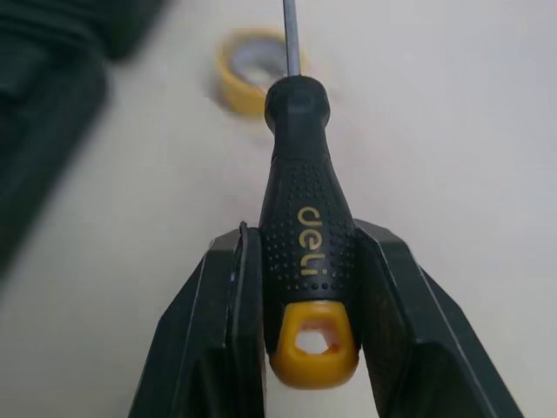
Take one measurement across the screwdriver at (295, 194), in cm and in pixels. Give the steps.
True size ≈ 1.9 cm
Opposite edges: (265, 196), (342, 192)
Size in pixels = √((342 − 265)² + (196 − 192)²) = 77 px
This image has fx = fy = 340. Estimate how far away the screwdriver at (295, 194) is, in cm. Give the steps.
Distance from the camera = focal length × true size ÷ size in pixels = 340 × 1.9 ÷ 77 = 8.4 cm
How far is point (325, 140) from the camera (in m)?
0.097
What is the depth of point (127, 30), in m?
0.175
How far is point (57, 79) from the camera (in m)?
0.152
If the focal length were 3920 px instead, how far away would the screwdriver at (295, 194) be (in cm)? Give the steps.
Distance from the camera = focal length × true size ÷ size in pixels = 3920 × 1.9 ÷ 77 = 96.7 cm
